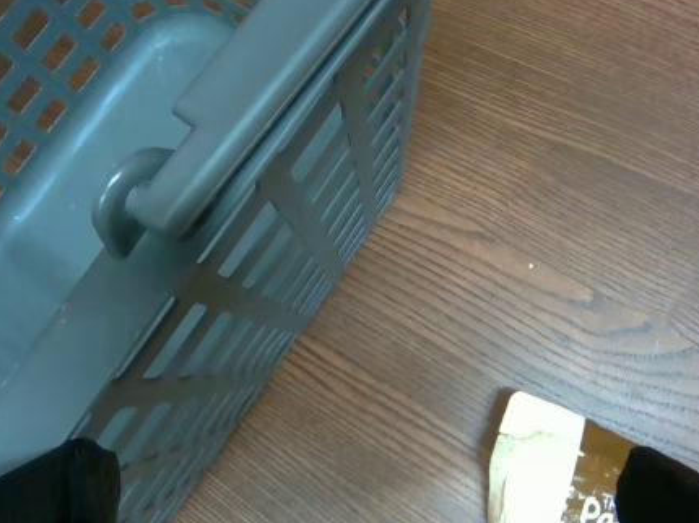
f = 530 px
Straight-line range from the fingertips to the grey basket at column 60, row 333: 2.8 in.
